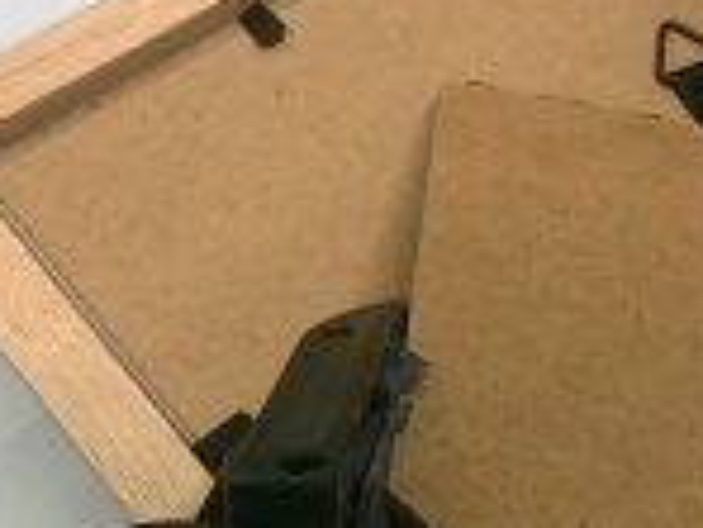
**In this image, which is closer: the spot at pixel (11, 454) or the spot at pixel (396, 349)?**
The spot at pixel (396, 349)

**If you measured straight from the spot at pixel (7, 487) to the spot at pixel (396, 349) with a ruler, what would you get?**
Approx. 9.6 cm

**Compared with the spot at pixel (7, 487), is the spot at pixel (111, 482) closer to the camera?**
Yes

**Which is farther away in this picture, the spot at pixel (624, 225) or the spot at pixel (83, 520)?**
The spot at pixel (83, 520)

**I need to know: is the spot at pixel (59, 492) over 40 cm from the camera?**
No

